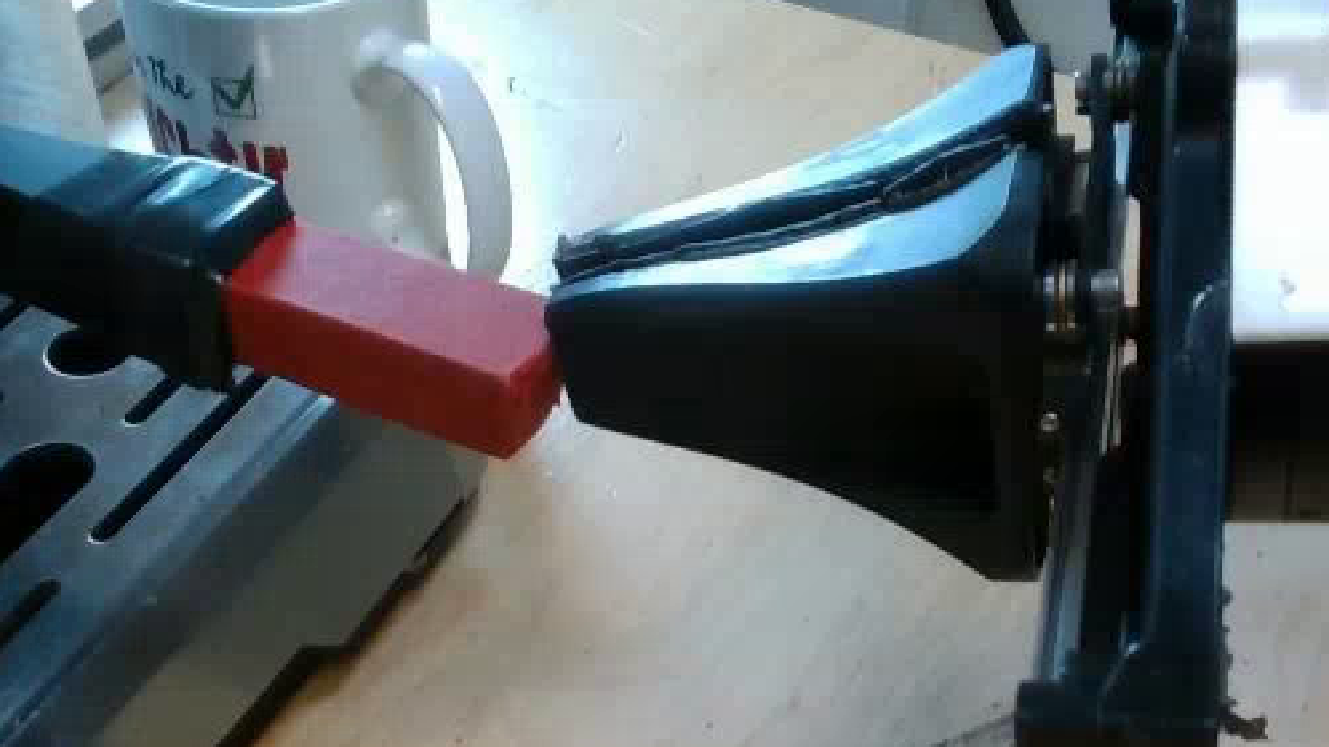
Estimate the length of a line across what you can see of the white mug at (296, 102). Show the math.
Actual size ~ 9.7 cm
Endpoints: (145, 102), (487, 102)
Apparent size = 487 - 145 = 342 px
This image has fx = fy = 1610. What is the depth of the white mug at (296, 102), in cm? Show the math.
Depth = focal length * actual size / apparent size = 1610 * 9.7 / 342 = 45.7 cm
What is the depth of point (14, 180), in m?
0.24
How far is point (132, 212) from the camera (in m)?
0.23
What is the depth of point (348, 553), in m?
0.37
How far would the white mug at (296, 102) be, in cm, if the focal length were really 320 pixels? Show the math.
Depth = focal length * actual size / apparent size = 320 * 9.7 / 342 = 9.1 cm
